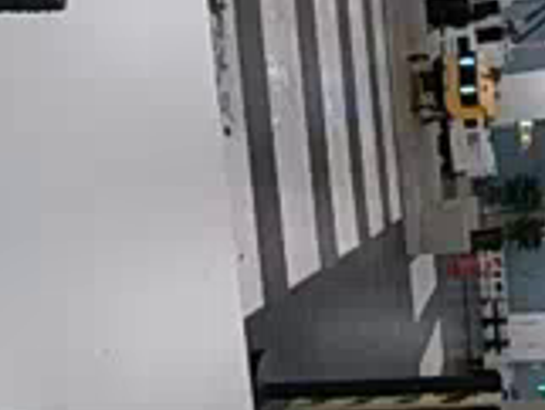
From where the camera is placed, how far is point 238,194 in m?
2.702

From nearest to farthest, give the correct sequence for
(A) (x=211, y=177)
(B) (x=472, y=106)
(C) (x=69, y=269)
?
(C) (x=69, y=269), (A) (x=211, y=177), (B) (x=472, y=106)

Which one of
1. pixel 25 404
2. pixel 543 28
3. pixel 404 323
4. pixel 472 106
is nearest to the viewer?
pixel 25 404

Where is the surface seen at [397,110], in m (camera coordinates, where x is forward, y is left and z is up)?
(6.360, -1.101, 0.827)

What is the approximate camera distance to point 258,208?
9.526 feet

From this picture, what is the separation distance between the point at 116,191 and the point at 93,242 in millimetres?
42

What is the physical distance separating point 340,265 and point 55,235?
12.221 feet

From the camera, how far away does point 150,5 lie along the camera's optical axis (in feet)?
1.706

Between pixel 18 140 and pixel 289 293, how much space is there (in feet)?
9.379

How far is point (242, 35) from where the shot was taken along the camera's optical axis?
2867mm

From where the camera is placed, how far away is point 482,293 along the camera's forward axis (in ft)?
34.156

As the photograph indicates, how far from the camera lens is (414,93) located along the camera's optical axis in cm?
698.1

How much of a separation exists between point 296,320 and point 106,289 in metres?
2.847

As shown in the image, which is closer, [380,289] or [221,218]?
[221,218]

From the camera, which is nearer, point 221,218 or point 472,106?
point 221,218

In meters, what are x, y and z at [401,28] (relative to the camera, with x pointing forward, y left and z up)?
(6.915, -1.230, 1.672)

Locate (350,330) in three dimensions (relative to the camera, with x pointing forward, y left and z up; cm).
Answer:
(420.4, -45.4, -72.1)

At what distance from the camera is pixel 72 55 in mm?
426

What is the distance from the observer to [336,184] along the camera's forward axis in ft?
13.645

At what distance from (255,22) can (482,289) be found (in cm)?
822.6

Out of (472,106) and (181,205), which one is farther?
(472,106)

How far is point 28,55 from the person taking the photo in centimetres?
38.8

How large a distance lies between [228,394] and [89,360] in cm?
19.6
